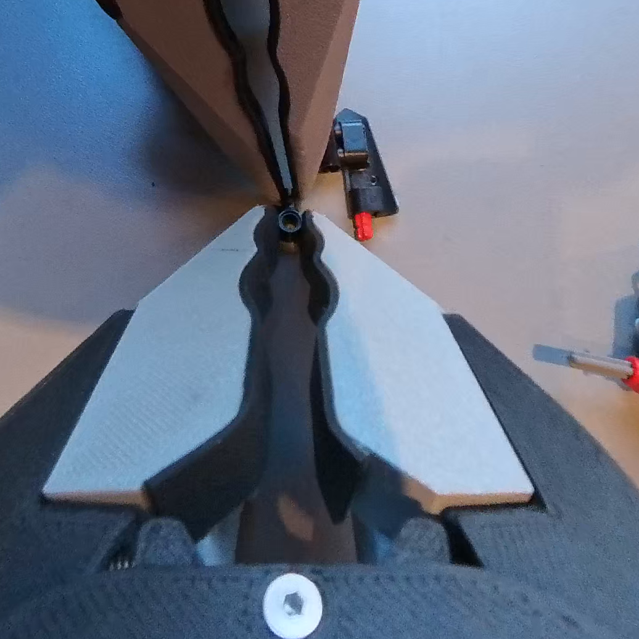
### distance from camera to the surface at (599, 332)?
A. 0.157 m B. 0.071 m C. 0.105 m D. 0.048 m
A

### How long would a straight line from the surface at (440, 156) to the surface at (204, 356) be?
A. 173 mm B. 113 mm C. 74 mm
B

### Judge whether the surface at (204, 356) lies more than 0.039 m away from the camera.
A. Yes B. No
A

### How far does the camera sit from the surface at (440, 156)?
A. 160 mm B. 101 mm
A

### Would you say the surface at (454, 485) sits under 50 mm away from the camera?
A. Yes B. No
B

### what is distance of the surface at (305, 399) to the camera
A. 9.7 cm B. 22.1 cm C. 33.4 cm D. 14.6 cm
D

